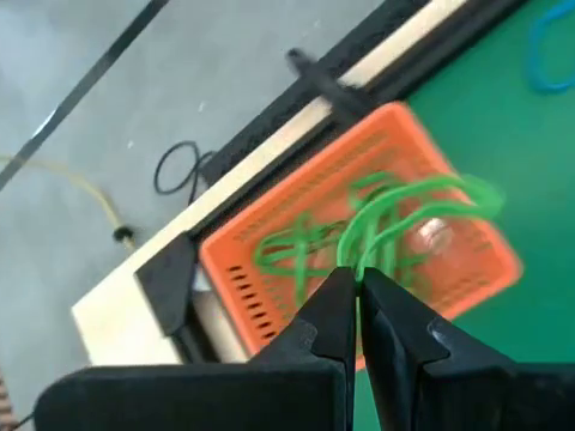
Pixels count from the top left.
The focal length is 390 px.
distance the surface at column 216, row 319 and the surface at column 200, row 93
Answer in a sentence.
The estimated distance from the surface at column 200, row 93 to the surface at column 216, row 319 is 47 in.
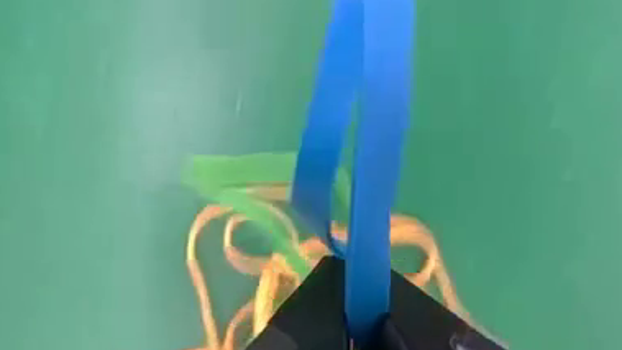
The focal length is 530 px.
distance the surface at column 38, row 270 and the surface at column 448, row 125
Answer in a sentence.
The estimated distance from the surface at column 448, row 125 to the surface at column 38, row 270 is 7 in.
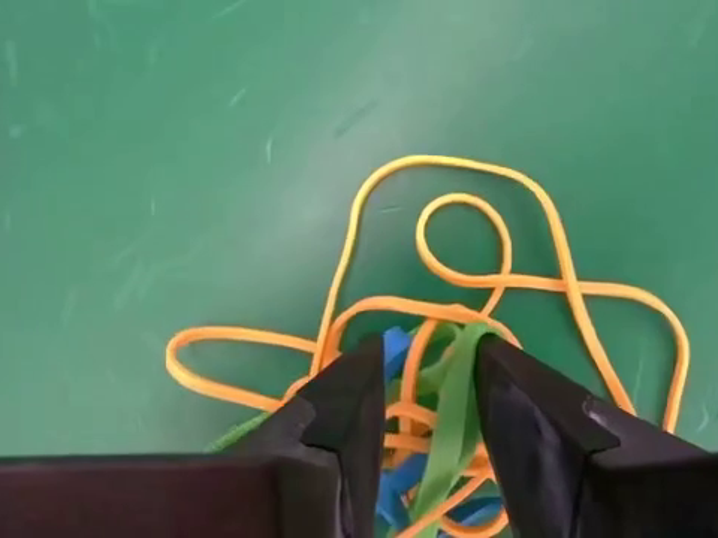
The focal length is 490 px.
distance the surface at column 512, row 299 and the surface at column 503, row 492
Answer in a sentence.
The estimated distance from the surface at column 503, row 492 to the surface at column 512, row 299 is 2 in.
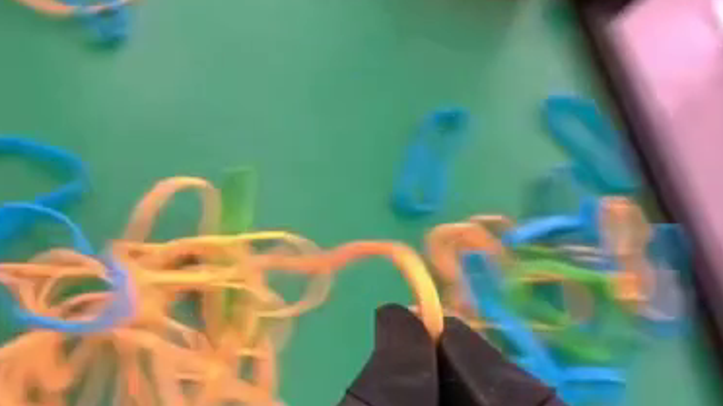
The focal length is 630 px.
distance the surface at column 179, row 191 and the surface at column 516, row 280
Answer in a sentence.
The estimated distance from the surface at column 516, row 280 to the surface at column 179, row 191 is 6 in.
